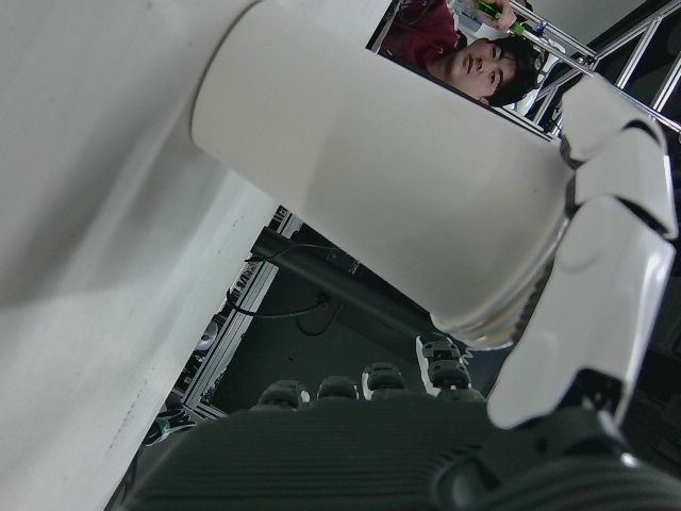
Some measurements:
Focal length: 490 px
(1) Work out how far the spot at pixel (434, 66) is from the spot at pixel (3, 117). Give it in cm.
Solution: Roughly 153.9 centimeters.
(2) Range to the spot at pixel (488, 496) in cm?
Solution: The camera is 7.3 centimeters from the spot at pixel (488, 496).
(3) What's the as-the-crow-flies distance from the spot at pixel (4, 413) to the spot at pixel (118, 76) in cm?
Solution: I get 10.1 centimeters.
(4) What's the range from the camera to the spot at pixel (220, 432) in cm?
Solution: I'd estimate 9.1 centimeters.
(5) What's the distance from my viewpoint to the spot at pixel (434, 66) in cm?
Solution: The spot at pixel (434, 66) sits about 147.6 centimeters away.
